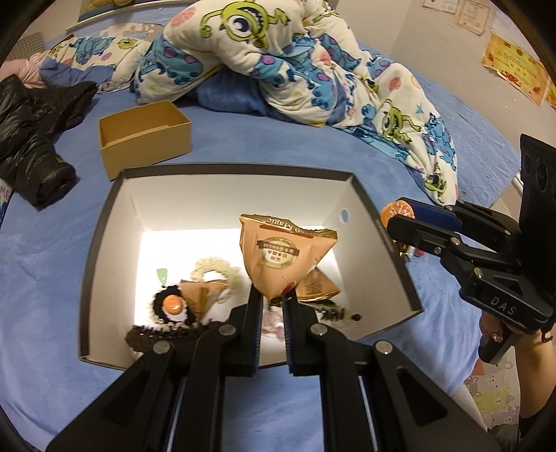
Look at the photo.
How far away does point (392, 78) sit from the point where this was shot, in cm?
Roughly 56.9 cm
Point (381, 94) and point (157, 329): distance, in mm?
Roughly 952 mm
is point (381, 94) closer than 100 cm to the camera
Yes
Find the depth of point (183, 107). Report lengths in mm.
Roughly 569 mm
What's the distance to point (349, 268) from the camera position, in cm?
Roughly 29.7 cm
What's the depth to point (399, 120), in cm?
Roughly 64.4 cm
